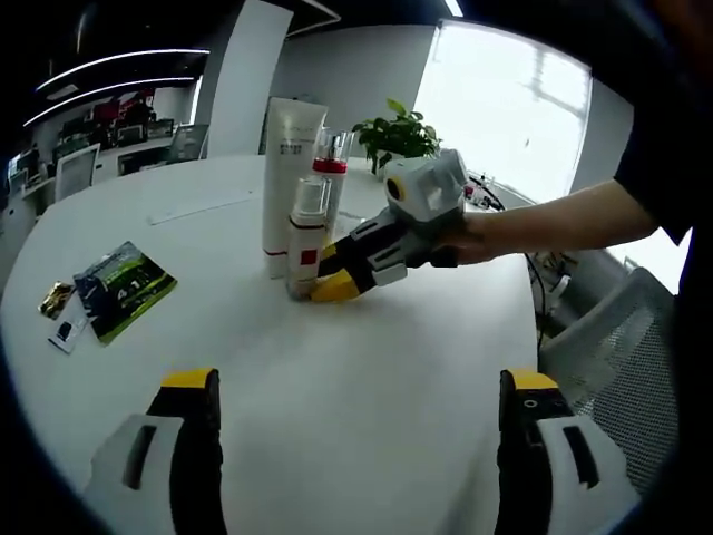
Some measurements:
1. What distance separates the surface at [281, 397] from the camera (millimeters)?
142mm
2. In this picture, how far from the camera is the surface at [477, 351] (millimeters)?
222mm
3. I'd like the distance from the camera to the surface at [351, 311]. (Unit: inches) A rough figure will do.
9in
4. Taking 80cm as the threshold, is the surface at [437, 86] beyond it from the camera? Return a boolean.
true
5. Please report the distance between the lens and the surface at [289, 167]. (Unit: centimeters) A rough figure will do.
19cm
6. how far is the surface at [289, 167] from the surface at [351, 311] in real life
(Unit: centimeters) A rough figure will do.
15cm
